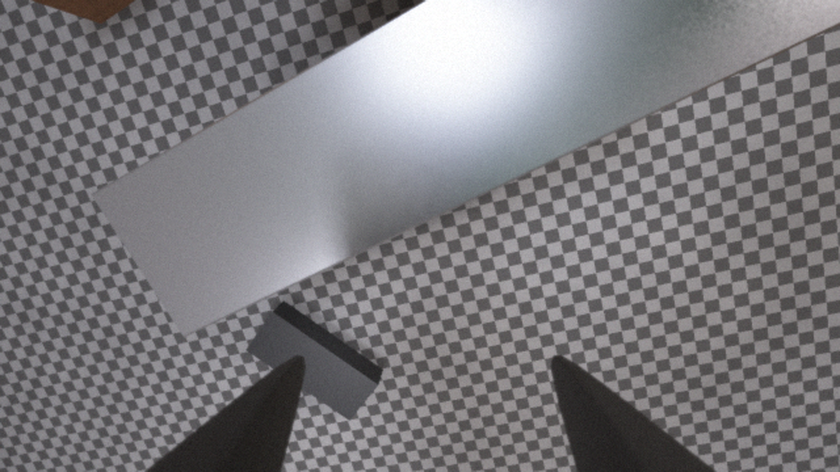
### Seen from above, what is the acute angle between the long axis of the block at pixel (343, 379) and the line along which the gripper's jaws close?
~37°

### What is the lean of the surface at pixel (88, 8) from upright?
~0°

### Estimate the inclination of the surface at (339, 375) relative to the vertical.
~90°

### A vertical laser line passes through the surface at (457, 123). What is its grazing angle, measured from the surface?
~90°

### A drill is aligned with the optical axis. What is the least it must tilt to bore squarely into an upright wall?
~76°

